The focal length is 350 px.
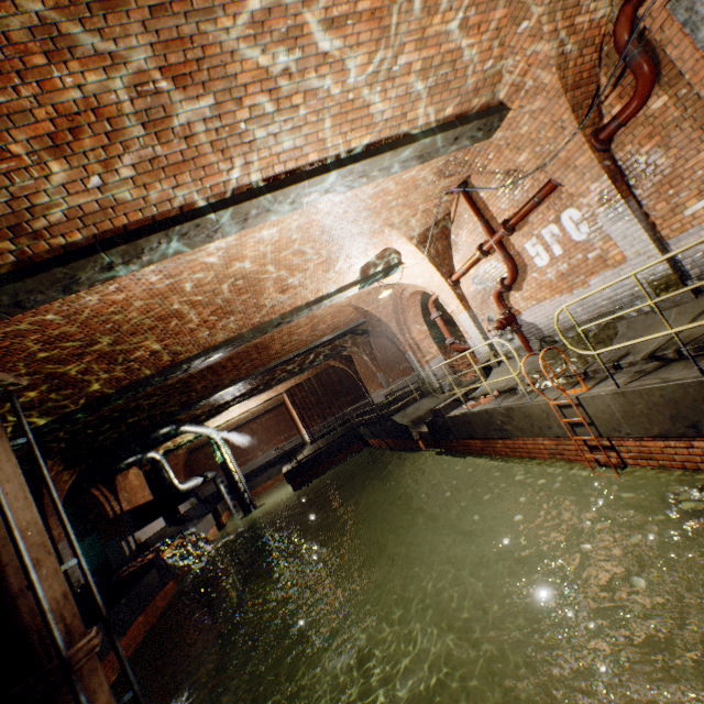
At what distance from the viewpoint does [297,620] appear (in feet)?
48.0

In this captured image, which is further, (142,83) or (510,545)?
(510,545)

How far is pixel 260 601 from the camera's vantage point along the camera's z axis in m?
17.6

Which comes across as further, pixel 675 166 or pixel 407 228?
pixel 407 228

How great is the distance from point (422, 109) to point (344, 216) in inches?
94.5

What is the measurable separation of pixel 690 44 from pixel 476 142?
2.56 m

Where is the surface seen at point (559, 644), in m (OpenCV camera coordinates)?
(4.27, 6.01, 7.25)

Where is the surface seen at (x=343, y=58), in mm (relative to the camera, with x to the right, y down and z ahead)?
(-85, -3024, 3631)

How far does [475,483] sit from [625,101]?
8.90 metres

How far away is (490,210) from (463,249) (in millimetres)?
1454

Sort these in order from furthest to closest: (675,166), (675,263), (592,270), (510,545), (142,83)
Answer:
(510,545) → (592,270) → (675,263) → (675,166) → (142,83)

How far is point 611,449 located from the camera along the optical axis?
17.3 feet

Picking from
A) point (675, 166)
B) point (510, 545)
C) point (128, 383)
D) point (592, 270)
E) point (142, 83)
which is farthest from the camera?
point (510, 545)

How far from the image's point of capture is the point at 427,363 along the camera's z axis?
14539mm

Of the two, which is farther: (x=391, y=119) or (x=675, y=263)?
(x=675, y=263)

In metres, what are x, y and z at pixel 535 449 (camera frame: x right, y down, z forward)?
(3.59, 1.91, 6.89)

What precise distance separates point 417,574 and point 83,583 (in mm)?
11362

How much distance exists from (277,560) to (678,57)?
24614 millimetres

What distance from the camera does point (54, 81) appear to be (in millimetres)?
2633

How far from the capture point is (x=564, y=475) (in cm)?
647

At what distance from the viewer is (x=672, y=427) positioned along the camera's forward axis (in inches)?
166

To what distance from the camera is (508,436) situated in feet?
24.2

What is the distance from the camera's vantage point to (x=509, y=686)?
7324 millimetres
